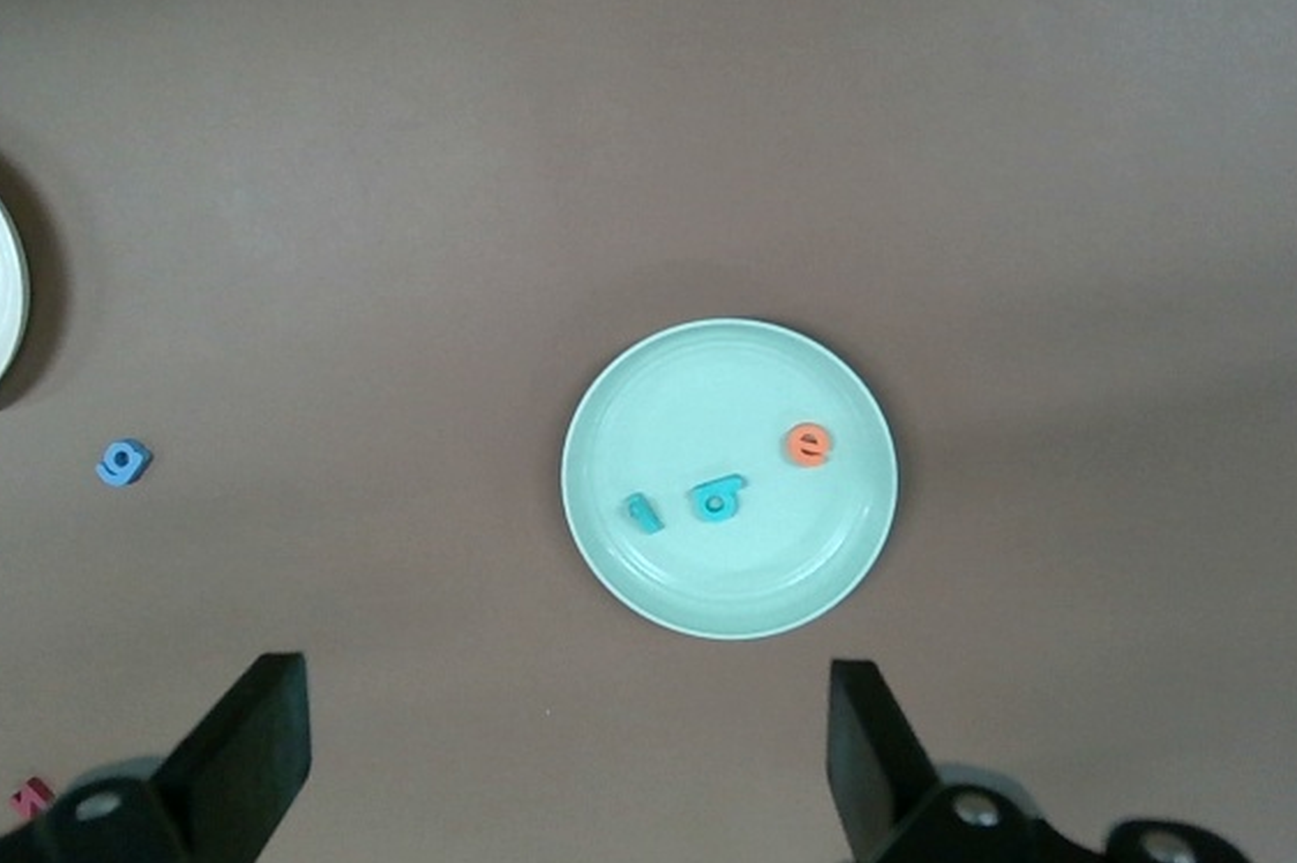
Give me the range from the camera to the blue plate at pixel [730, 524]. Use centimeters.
Roughly 55 cm from the viewpoint.
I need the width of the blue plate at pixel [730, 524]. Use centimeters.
About 20 cm, judging by the image.
